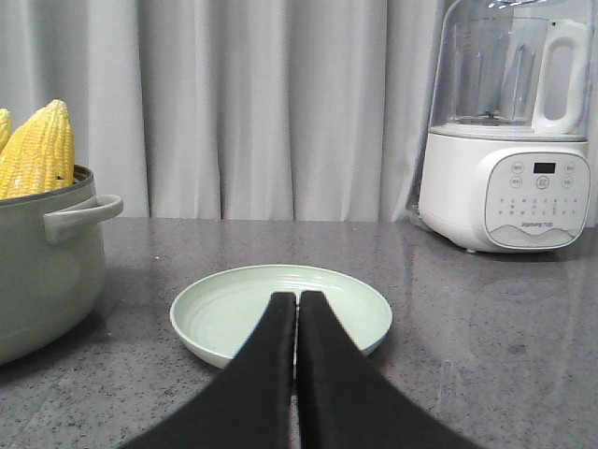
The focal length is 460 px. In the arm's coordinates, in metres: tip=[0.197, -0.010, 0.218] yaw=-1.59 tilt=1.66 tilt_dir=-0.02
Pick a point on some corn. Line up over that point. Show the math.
Corn: at (38, 153)
Spot straight below the gripper: below the picture
Offset right in the picture ≈ -0.231 m
Offset up in the picture ≈ 0.310 m
Picture right, in the arm's axes = (cos(yaw), sin(yaw)) = (cos(-1.59), sin(-1.59)) = (-0.019, -1.000)
Picture up, in the arm's axes = (-sin(yaw), cos(yaw)) = (1.000, -0.019)
Move = offset right × picture right + offset up × picture up = -0.231 × (-0.019, -1.000) + 0.310 × (1.000, -0.019) = (0.314, 0.225) m
Target = tip + move = (0.197, -0.010) + (0.314, 0.225) = (0.511, 0.215) m
Distance to move = √(0.314² + 0.225²) = 0.386 m
Lined up before the move (within 0.02 m)? 0.386 ≥ 0.02, so no
